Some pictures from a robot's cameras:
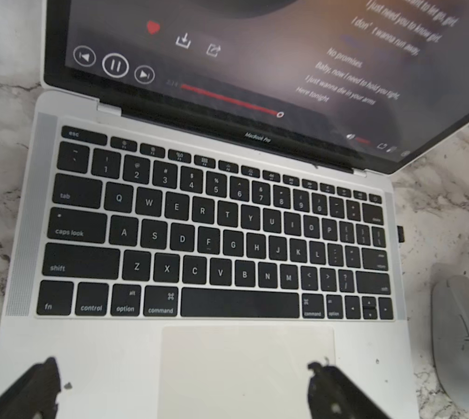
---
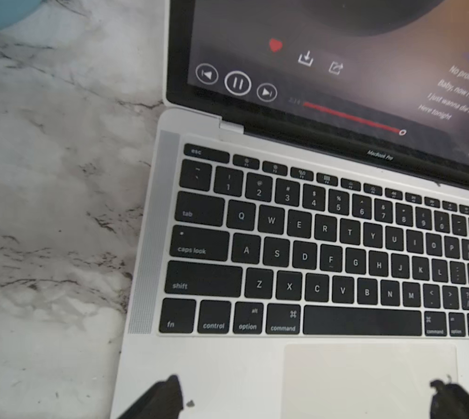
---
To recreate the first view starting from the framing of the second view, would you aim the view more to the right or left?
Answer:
right
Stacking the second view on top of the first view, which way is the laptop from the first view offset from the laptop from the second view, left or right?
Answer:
left
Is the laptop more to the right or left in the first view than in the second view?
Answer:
left
